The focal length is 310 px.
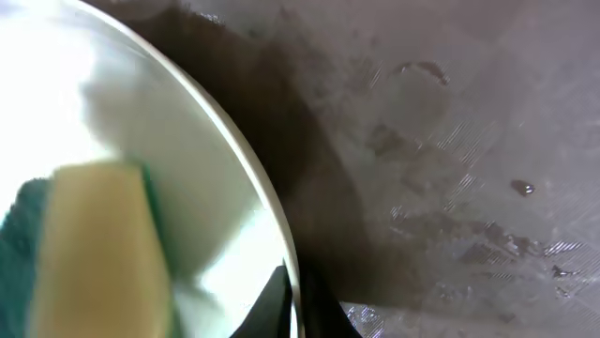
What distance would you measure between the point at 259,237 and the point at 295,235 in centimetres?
1.2

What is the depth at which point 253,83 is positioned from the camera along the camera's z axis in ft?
0.287

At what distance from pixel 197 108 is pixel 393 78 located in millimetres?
58

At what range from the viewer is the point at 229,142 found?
9.0 centimetres

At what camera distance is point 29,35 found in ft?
0.368

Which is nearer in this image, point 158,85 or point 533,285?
point 533,285

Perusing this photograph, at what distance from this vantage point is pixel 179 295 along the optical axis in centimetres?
11.3

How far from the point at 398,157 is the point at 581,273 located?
50 millimetres

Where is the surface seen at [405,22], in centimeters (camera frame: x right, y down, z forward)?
(2.5, -3.4, 7.1)

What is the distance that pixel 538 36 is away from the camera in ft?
0.208

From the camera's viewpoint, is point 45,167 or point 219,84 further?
point 45,167

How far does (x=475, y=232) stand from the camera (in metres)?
0.077

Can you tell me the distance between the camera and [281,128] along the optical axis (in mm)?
88

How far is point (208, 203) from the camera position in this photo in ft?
0.334

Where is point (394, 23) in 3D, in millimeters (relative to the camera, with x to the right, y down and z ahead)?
(23, -34, 72)

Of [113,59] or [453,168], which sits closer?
[453,168]

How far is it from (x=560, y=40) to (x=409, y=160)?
3.9cm

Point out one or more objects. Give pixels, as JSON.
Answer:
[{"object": "sponge", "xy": [94, 245]}]
